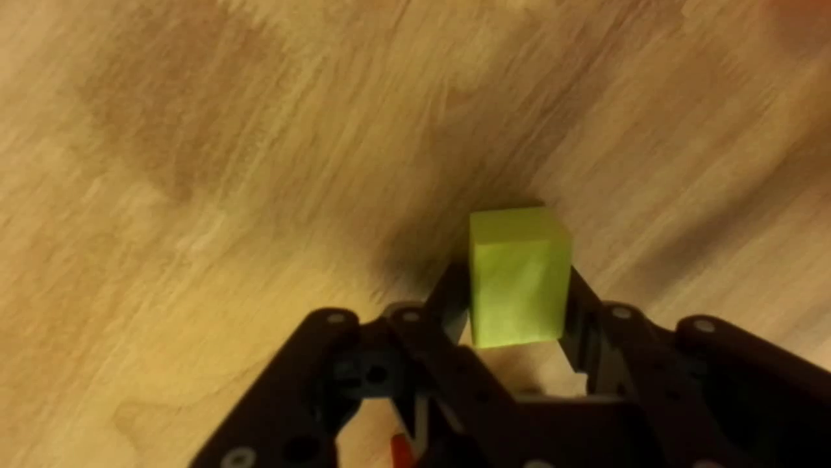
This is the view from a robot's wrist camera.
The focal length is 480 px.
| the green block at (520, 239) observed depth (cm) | 13.4 |
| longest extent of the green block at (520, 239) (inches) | 1.7 |
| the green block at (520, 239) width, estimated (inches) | 1.1 |
